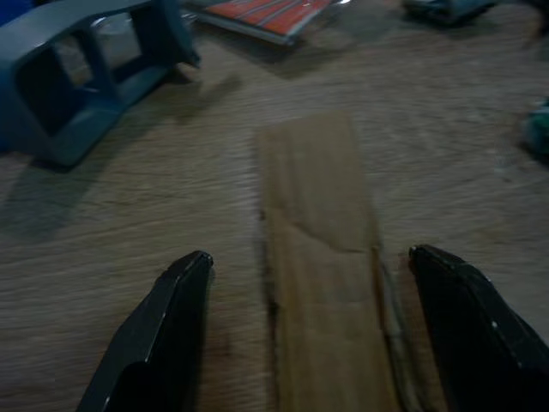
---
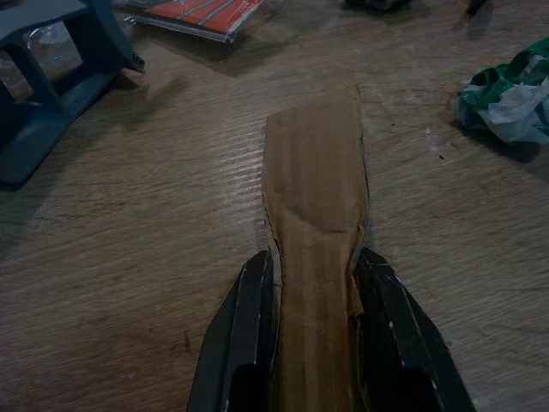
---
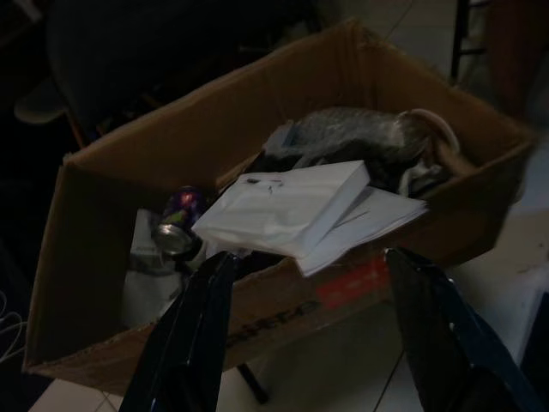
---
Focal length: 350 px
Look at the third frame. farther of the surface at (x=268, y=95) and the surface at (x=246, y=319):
surface at (x=268, y=95)
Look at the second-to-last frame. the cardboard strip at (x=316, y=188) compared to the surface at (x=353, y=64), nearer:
cardboard strip at (x=316, y=188)
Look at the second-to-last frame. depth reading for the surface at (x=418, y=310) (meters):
0.079
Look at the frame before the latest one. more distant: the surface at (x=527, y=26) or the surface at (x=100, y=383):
surface at (x=527, y=26)
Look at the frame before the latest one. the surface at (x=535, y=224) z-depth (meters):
0.118
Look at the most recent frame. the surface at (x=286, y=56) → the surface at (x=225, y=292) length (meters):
0.419
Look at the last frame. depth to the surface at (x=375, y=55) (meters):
0.448
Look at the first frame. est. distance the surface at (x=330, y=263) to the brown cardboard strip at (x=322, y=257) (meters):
0.003
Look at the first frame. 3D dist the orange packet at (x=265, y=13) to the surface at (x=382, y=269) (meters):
0.158
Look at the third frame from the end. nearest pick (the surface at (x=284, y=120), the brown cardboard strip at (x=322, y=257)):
brown cardboard strip at (x=322, y=257)
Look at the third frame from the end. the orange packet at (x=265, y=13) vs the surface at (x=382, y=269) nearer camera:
surface at (x=382, y=269)
